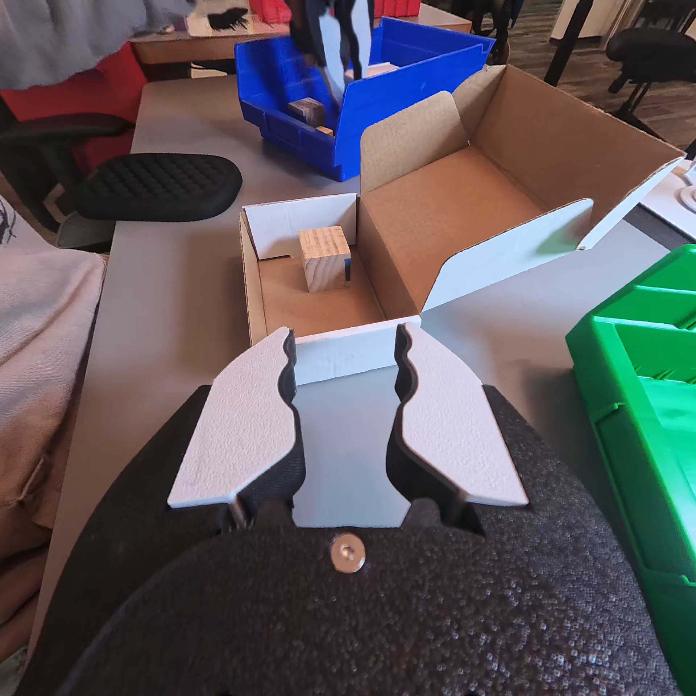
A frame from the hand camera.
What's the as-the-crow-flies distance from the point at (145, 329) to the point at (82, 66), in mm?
378 mm
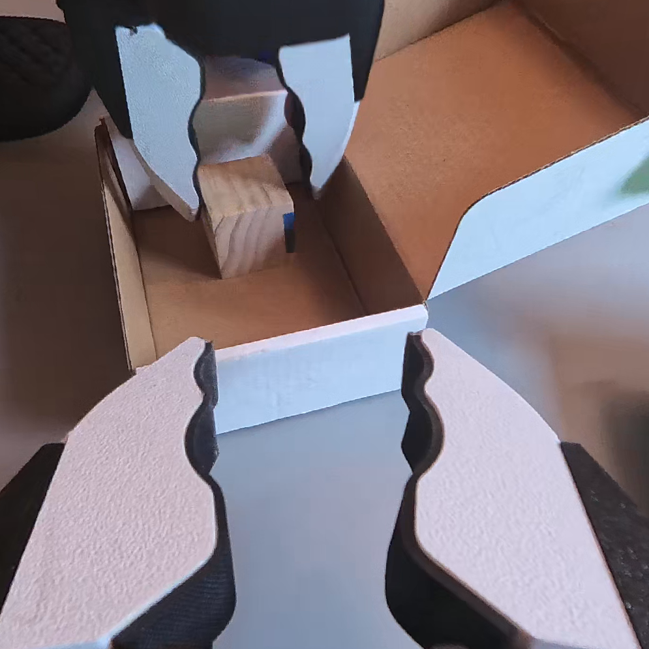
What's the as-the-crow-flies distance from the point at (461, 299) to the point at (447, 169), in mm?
69 mm
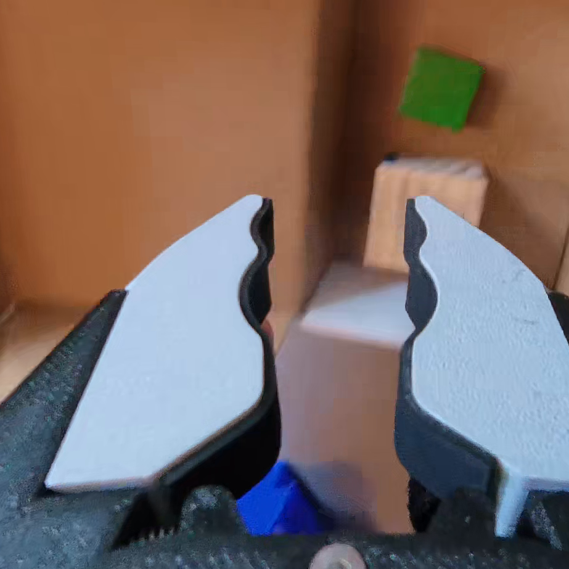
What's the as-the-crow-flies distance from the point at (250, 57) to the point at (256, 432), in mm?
120 mm
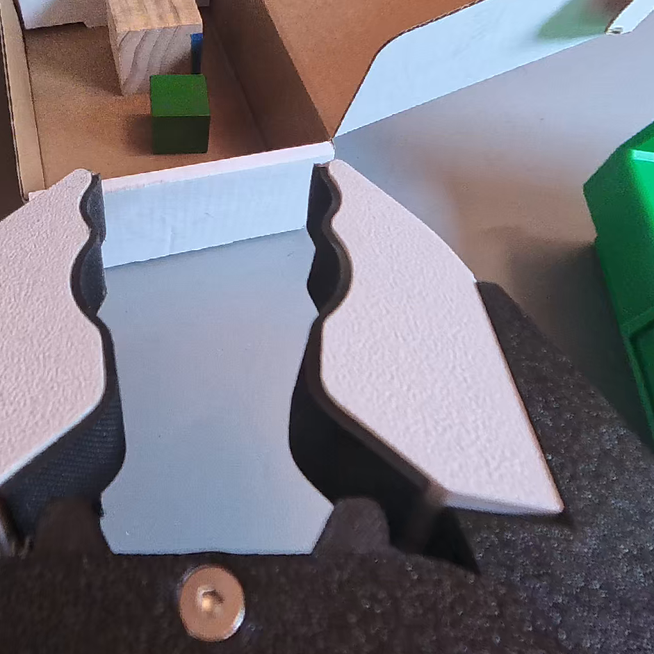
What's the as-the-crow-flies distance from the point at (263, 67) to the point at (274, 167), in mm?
75 mm
